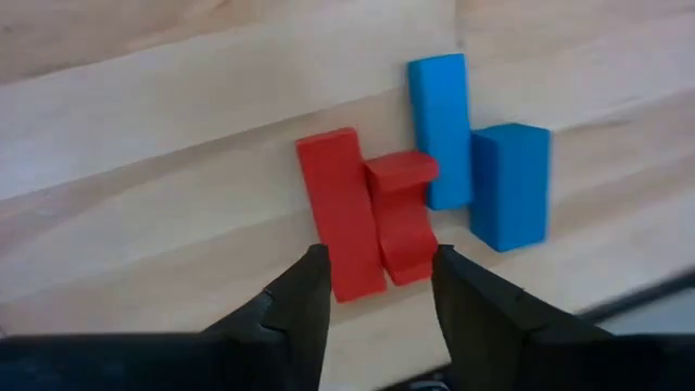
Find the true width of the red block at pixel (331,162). 29 mm.
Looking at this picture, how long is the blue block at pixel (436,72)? 76 mm.
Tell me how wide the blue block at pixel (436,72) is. 27 mm.
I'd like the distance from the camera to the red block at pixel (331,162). 167 mm.
